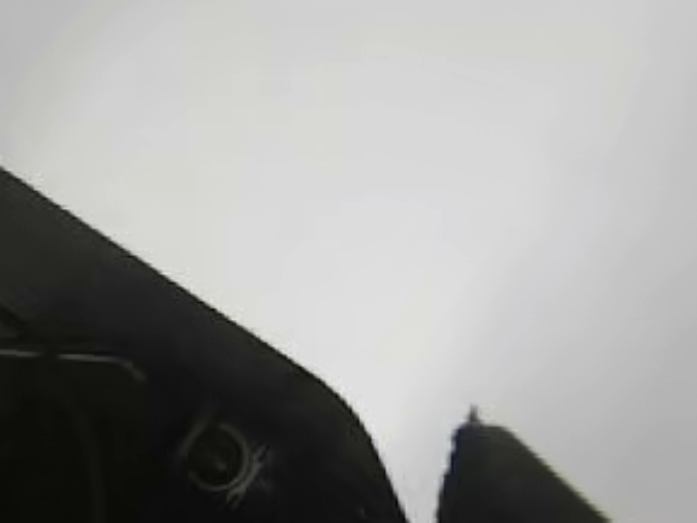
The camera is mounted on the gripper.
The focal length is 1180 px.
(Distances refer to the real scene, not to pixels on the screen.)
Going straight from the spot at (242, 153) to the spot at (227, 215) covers 1.6 cm.
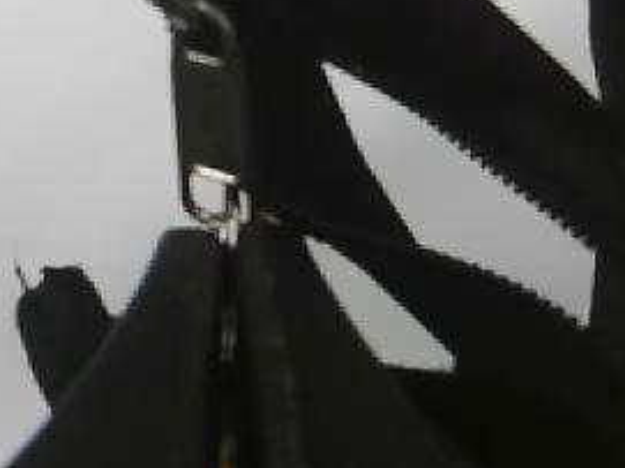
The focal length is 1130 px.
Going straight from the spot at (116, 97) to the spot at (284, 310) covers 29.0 cm.
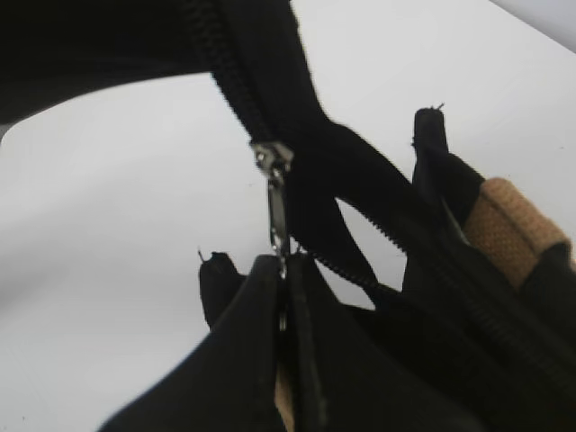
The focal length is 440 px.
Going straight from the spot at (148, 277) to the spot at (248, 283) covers 26.7 cm.
